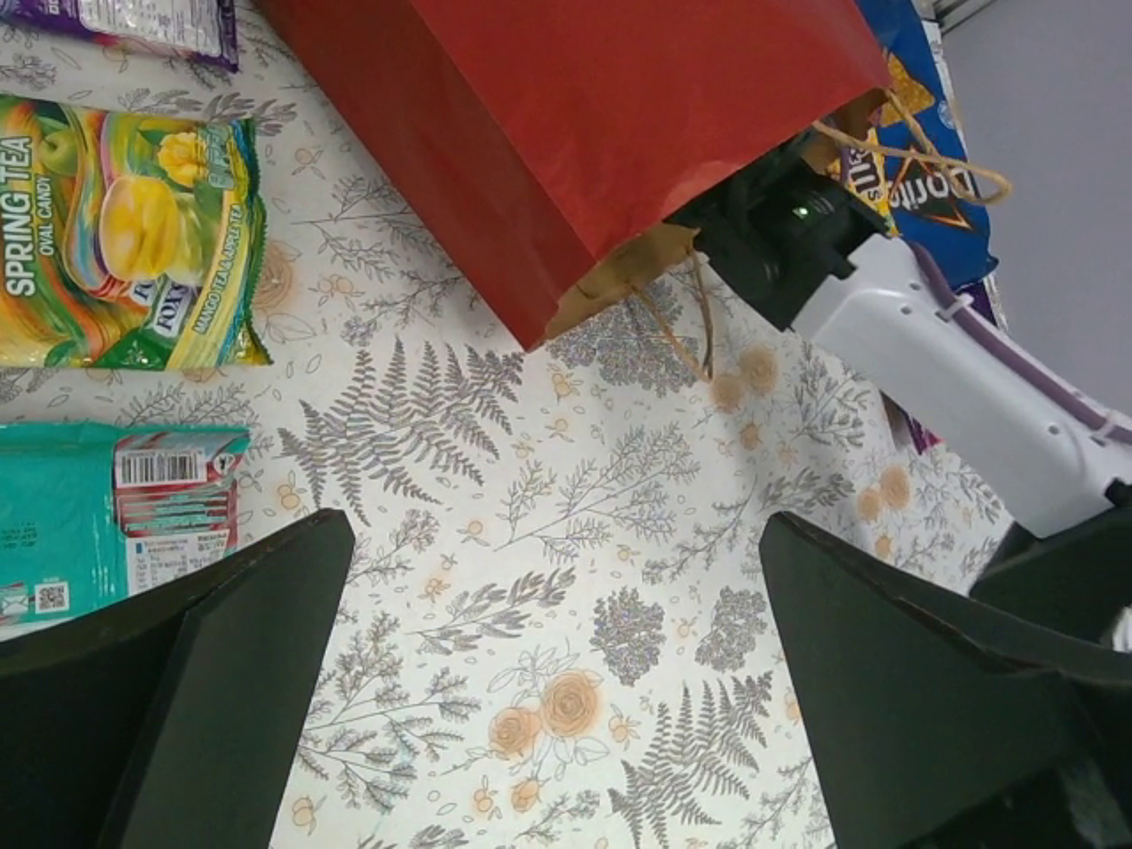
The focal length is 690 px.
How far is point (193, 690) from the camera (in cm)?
8.7
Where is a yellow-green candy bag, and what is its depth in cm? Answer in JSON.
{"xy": [131, 213], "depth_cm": 31.7}
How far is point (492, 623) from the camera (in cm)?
41.2
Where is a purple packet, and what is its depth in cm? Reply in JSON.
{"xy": [167, 27], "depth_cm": 34.2}
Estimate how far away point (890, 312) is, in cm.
36.3
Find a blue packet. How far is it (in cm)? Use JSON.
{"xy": [112, 512], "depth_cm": 30.3}
